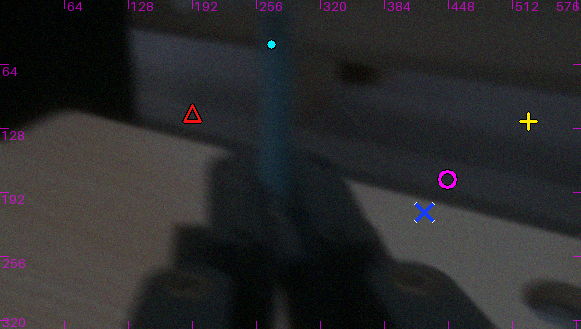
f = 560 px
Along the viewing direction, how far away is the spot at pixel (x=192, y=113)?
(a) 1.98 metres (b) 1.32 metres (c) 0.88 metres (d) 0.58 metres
a
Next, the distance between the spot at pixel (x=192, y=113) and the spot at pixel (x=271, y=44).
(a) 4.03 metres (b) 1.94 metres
b
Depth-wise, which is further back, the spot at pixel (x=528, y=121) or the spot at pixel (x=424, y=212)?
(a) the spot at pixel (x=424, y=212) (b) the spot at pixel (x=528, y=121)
b
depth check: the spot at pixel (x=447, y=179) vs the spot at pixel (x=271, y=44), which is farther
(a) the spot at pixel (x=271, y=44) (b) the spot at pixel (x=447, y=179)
b
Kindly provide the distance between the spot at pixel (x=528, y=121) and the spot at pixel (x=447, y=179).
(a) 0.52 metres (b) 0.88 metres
a
